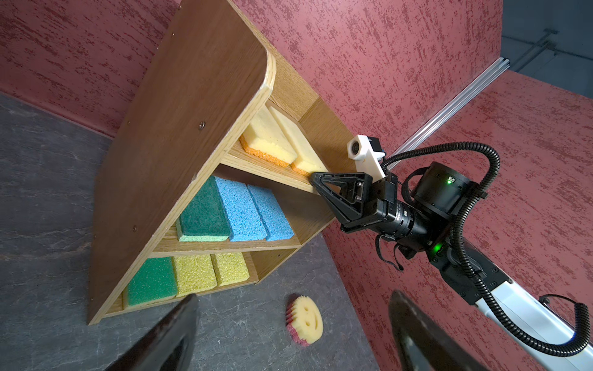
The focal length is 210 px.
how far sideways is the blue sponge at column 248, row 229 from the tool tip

Approximately 7.5 cm left.

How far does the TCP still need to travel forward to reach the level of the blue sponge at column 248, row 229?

22.6 cm forward.

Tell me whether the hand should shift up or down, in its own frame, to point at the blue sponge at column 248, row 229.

Move the gripper down.

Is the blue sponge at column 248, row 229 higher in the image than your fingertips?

Yes.

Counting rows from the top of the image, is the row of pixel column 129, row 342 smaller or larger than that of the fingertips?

The row number is larger for pixel column 129, row 342.

